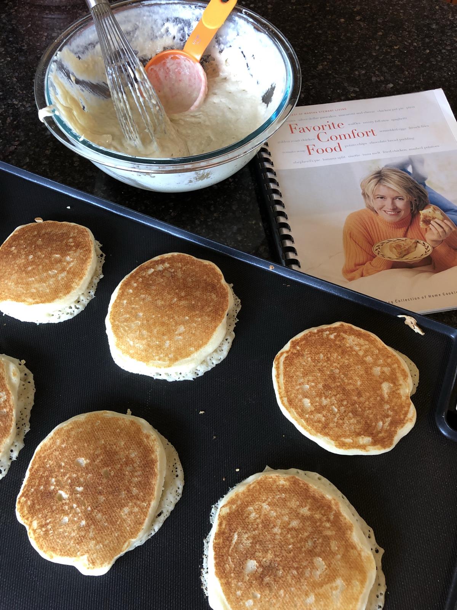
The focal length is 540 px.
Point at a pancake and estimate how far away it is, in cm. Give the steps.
Pixel: (97, 489)
Endpoints: (34, 546), (161, 435)
Span in the image = √((161 − 34)² + (546 − 435)²) = 169 px
Physical span ≈ 10.8 cm
Distance = focal length × physical span ÷ span in the image = 540 × 10.8 ÷ 169 = 34.5 cm
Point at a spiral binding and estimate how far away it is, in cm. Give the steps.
Pixel: (278, 209)
Endpoints: (262, 147), (292, 268)
Span in the image = √((292 − 262)² + (268 − 147)²) = 125 px
Physical span ≈ 10.4 cm
Distance = focal length × physical span ÷ span in the image = 540 × 10.4 ÷ 125 = 44.9 cm
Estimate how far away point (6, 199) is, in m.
0.448
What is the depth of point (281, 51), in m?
0.418
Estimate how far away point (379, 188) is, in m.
0.474
